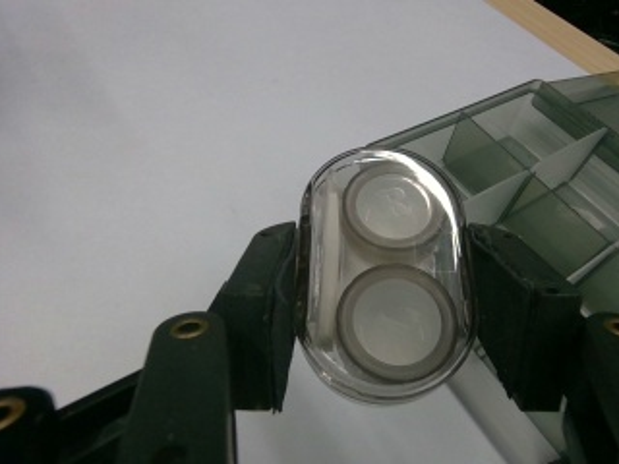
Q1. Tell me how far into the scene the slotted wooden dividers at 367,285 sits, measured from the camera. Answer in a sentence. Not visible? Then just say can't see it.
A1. can't see it

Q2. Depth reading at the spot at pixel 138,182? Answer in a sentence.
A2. The spot at pixel 138,182 sits about 0.23 m away.

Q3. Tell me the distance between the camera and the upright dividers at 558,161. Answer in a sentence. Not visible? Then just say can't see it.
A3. Its depth is about 0.20 m.

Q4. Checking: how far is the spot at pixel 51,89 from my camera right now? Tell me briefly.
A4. 0.27 m or so.

